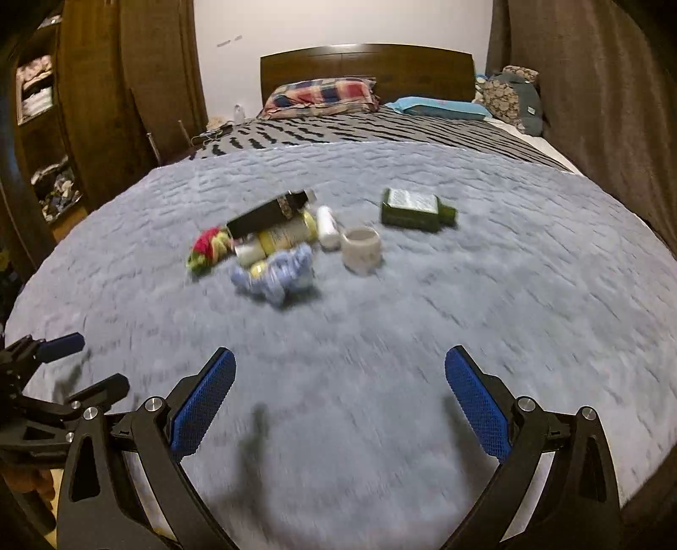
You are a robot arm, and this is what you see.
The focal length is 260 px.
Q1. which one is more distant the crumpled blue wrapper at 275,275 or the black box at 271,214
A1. The black box

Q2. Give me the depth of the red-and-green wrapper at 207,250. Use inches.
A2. 9.3 inches

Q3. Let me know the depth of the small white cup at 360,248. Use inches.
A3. 8.2 inches

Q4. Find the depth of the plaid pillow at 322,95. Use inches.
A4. 46.4 inches

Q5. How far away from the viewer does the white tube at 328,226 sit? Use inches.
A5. 9.7 inches

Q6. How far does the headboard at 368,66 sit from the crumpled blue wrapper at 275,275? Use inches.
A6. 70.3 inches

